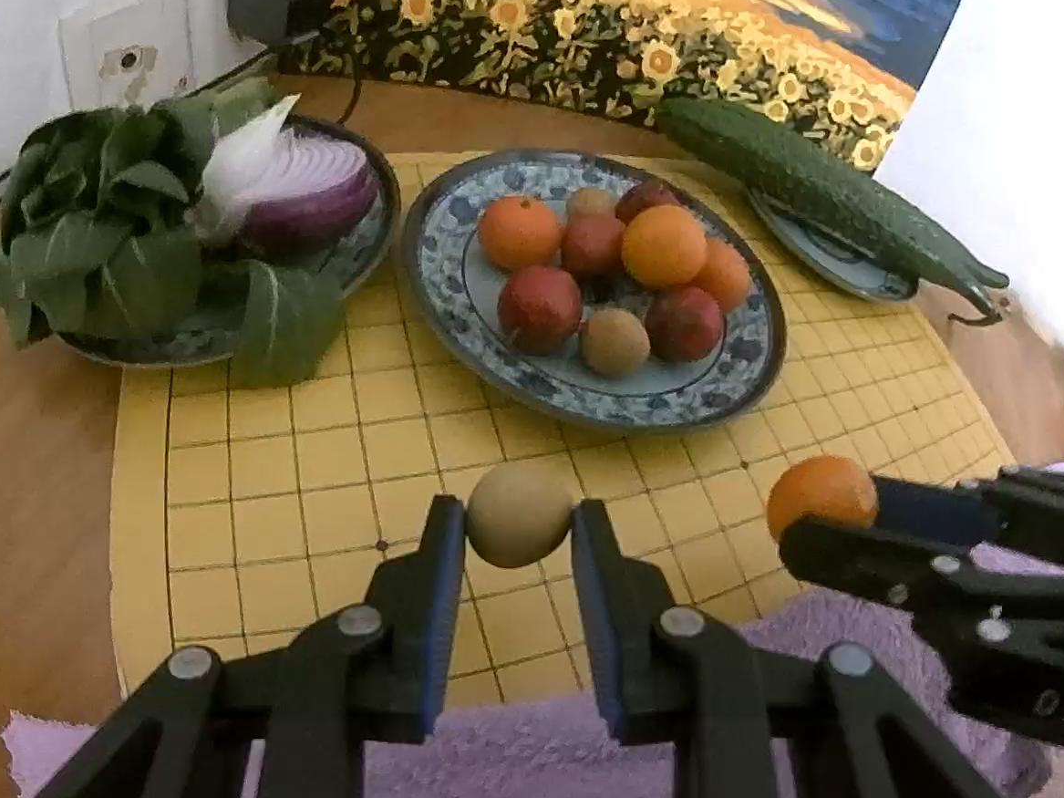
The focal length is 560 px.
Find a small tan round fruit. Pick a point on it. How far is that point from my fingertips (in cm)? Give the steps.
Where the fingertips would meet: at (509, 512), depth ≈ 13.1 cm
Small tan round fruit: at (520, 513), depth ≈ 11.6 cm
Ahead = object depth − fingertip depth = 11.6 − 13.1 = -1.5 cm
Right of the fingertips ≈ 0.2 cm
Down from the fingertips ≈ -0.4 cm
Straight-line distance = √(ahead² + right² + down²) = √((-1.5)² + 0.2² + (-0.4)²) = 1.6 cm
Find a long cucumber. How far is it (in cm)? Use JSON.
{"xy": [819, 187], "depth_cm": 29.1}
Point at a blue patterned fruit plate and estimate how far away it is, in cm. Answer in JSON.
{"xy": [445, 296], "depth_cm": 21.9}
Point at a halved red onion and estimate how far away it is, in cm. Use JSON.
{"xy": [304, 187], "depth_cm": 18.2}
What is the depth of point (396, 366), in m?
0.21
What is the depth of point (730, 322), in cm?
25.0
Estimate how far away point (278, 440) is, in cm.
17.9
